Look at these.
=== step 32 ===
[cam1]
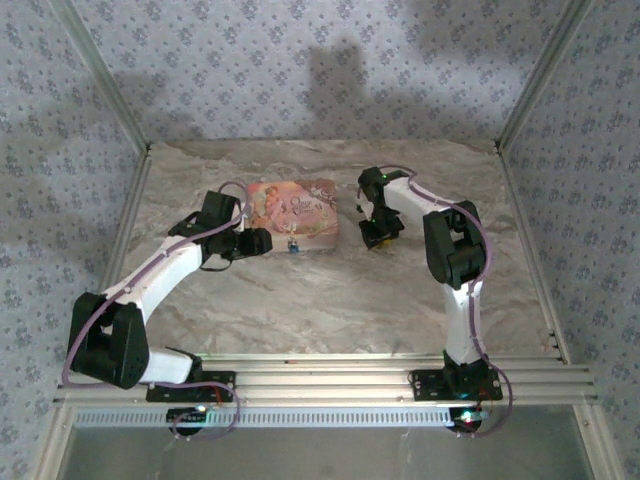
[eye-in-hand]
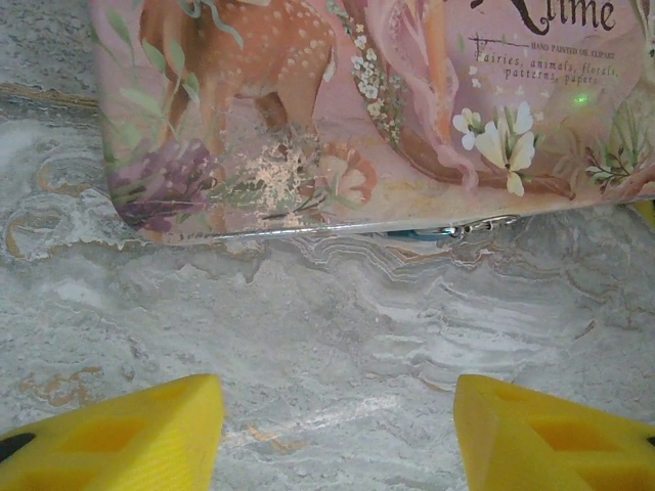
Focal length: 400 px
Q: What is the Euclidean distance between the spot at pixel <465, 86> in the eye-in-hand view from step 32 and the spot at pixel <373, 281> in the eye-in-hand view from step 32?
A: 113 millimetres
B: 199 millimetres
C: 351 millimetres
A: A
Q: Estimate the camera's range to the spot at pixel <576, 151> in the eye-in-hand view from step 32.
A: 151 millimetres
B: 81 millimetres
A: A
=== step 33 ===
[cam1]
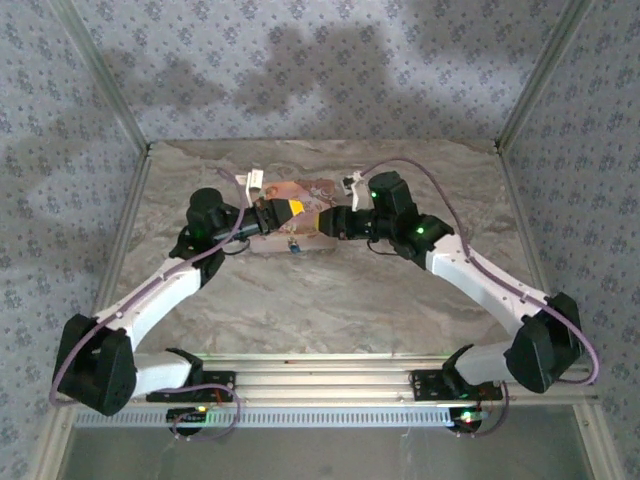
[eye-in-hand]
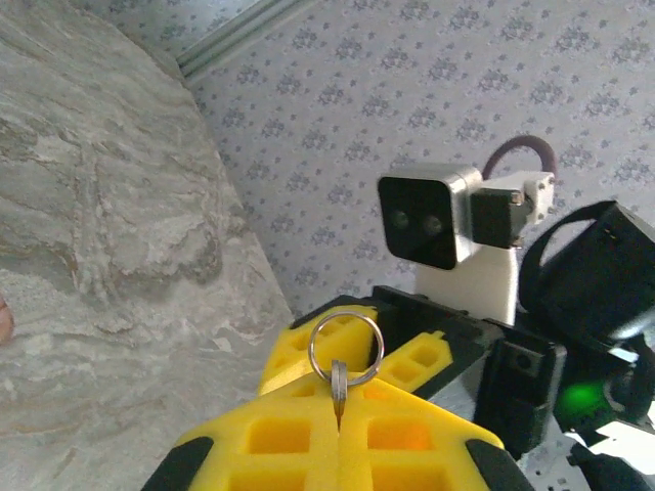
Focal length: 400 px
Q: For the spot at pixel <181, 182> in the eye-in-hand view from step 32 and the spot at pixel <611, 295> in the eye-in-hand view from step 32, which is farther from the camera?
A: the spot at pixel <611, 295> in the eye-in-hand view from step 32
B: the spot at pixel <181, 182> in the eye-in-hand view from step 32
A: A
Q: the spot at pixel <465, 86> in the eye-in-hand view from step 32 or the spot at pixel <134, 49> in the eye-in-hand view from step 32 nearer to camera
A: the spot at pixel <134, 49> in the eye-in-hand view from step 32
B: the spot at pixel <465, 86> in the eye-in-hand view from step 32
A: A
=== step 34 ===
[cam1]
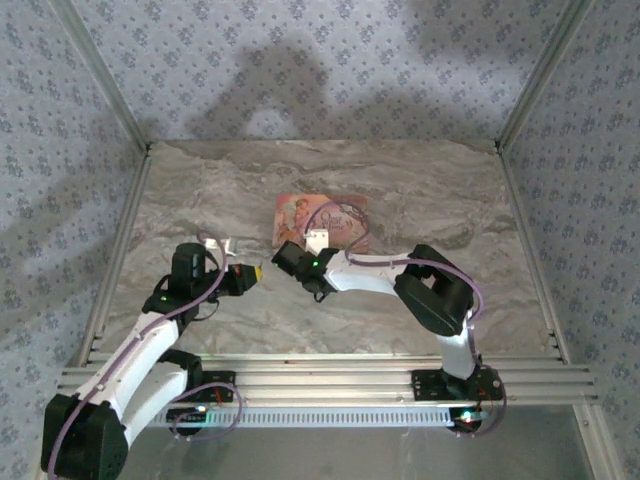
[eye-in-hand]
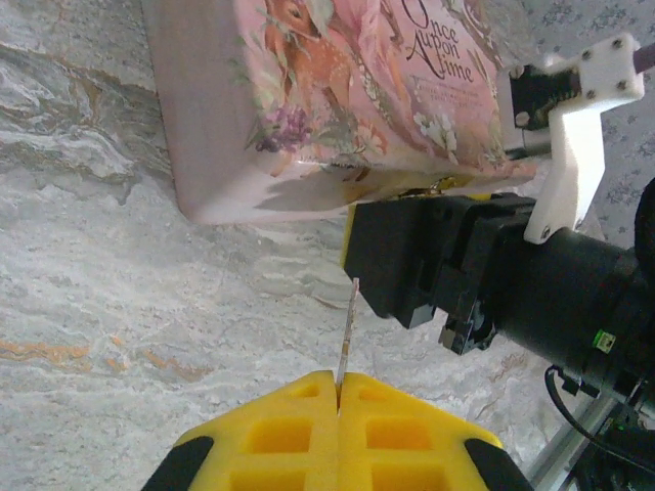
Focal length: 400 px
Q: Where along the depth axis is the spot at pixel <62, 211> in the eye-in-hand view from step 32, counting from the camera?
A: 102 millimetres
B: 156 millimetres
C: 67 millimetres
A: B
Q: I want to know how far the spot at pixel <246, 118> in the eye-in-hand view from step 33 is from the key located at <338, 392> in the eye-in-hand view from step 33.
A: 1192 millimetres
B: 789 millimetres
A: B
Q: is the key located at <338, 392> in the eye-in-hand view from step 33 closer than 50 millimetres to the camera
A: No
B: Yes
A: A
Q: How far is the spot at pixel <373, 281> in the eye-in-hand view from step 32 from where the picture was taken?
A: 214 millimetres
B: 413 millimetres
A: A
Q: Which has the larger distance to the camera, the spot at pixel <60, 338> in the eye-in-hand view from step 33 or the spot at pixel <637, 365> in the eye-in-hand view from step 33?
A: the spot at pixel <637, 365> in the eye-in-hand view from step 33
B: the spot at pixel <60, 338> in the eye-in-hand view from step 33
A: B
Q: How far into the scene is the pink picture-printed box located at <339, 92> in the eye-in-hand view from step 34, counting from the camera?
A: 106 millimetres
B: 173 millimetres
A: B
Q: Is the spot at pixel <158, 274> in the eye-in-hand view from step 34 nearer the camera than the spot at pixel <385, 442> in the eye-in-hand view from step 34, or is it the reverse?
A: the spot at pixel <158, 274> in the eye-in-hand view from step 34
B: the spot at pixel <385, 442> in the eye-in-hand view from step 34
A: B
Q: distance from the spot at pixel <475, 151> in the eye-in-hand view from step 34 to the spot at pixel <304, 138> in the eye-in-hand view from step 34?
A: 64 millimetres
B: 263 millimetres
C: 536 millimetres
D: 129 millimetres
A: D
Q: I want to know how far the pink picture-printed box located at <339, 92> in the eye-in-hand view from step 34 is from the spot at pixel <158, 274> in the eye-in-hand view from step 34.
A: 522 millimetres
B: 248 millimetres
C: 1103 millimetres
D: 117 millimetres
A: D
